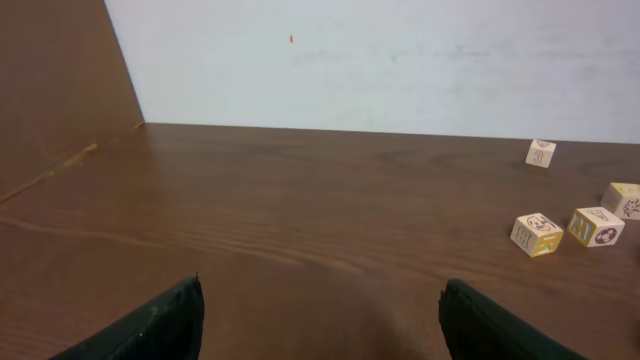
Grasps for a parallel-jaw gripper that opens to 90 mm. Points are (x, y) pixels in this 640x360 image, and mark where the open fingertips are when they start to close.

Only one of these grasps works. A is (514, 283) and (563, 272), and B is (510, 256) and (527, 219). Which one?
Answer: B

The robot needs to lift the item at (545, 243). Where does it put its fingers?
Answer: [[504, 222], [565, 264]]

